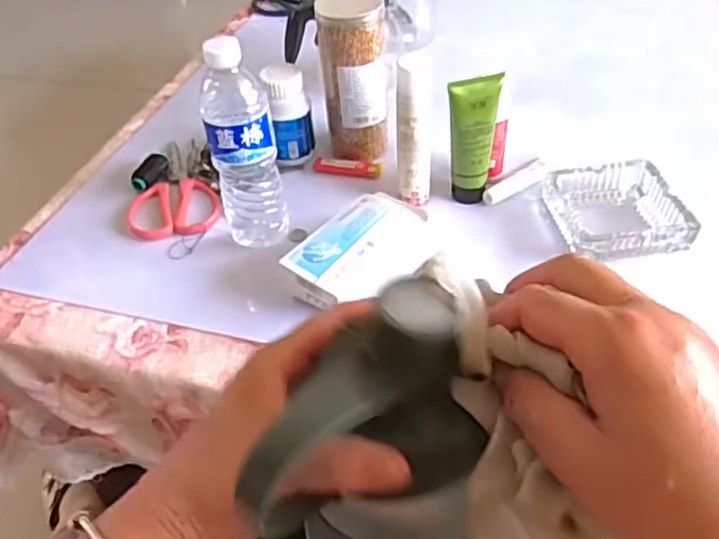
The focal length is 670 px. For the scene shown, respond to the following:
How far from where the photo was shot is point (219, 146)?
24.05 inches

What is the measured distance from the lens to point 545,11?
3.408 feet

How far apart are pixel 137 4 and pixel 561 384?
101.33 inches

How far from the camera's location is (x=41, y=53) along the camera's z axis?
236.1 cm

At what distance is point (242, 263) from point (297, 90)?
0.21 m

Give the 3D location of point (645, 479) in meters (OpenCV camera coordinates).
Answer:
(0.085, 0.063, 0.198)

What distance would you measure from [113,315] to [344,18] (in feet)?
1.24

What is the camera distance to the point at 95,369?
1.983ft

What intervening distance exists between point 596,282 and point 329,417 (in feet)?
0.36

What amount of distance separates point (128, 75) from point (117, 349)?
2006 mm

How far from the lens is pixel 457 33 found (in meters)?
1.00

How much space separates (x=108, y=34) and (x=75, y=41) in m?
0.11

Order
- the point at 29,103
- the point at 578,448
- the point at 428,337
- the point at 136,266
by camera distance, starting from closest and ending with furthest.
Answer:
the point at 578,448, the point at 428,337, the point at 136,266, the point at 29,103

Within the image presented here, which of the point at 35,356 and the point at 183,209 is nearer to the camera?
the point at 35,356

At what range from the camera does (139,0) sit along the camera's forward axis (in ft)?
8.02

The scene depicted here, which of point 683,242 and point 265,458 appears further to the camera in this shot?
point 683,242

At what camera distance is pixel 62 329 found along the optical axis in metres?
0.63

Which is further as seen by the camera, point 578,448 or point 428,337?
point 428,337

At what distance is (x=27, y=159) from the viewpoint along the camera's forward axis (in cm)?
227.5

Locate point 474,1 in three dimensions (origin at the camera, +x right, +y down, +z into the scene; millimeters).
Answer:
(183, -426, 1058)

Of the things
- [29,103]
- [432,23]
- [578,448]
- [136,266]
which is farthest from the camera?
[29,103]

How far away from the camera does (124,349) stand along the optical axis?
0.61 meters

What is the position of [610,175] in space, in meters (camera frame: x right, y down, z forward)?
(0.270, -0.101, 0.717)
